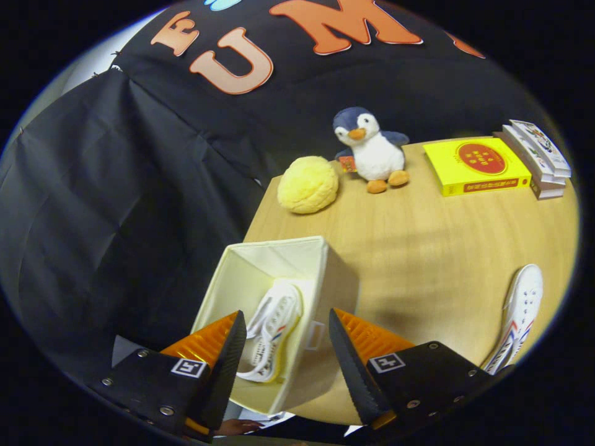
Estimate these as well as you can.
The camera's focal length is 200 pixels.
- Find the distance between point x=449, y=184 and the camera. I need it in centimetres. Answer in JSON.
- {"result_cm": 31.4}
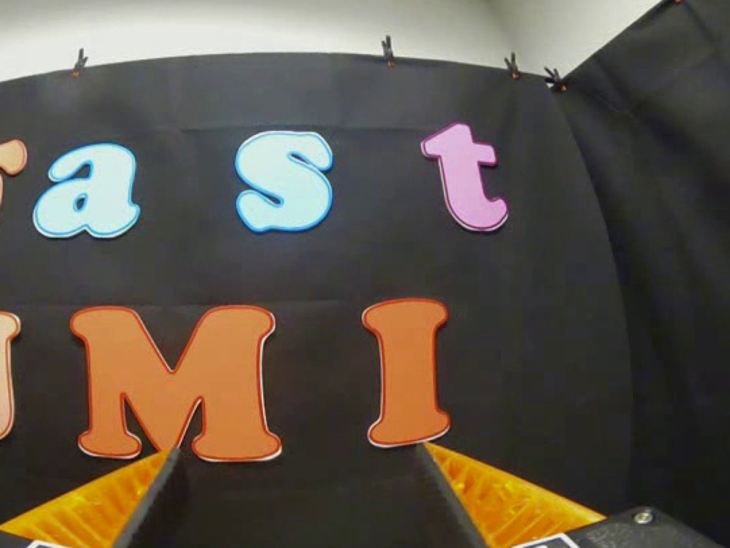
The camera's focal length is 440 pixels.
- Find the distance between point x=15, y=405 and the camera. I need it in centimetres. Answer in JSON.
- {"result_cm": 61.1}
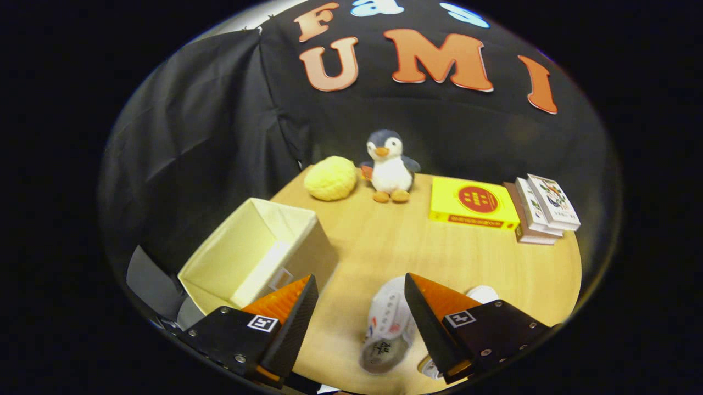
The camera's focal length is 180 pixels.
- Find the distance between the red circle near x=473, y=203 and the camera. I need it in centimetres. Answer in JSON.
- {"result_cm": 40.9}
